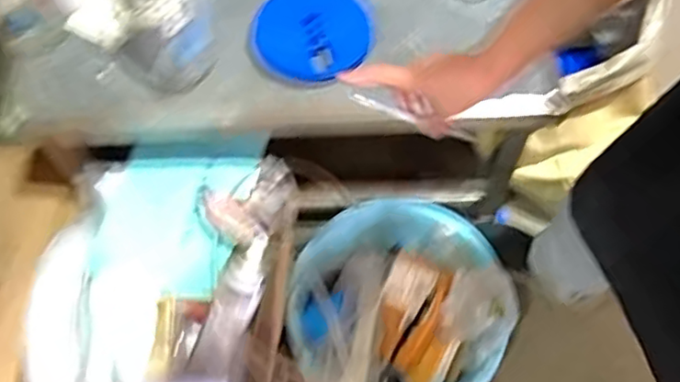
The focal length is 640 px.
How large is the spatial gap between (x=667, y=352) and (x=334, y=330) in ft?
1.65

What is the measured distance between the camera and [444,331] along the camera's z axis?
41.32 inches

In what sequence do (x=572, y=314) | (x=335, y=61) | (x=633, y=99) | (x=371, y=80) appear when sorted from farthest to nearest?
(x=572, y=314)
(x=633, y=99)
(x=335, y=61)
(x=371, y=80)

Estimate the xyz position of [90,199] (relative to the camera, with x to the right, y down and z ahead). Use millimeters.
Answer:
(-394, 13, 1017)

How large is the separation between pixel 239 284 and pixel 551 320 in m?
0.59

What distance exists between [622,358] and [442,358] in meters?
0.34

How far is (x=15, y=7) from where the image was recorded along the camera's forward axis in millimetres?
901

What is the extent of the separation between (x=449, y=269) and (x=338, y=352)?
224 millimetres

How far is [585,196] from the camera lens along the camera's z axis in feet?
2.66

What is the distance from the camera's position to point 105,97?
912 mm

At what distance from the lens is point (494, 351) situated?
40.14 inches

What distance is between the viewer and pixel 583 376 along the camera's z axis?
1126 mm

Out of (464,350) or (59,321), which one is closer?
(59,321)

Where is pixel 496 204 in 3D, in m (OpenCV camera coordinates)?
(0.297, 0.024, 1.212)

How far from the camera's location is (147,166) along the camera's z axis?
1012 millimetres

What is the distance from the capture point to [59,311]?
917 millimetres

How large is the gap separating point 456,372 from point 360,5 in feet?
2.00

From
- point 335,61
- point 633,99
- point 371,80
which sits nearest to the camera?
point 371,80

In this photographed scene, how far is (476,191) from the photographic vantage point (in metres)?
1.14

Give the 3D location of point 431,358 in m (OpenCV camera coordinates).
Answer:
(0.151, 0.275, 1.070)

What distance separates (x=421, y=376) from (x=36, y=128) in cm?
71.1

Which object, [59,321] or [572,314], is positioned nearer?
[59,321]

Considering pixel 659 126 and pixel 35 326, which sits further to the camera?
pixel 35 326
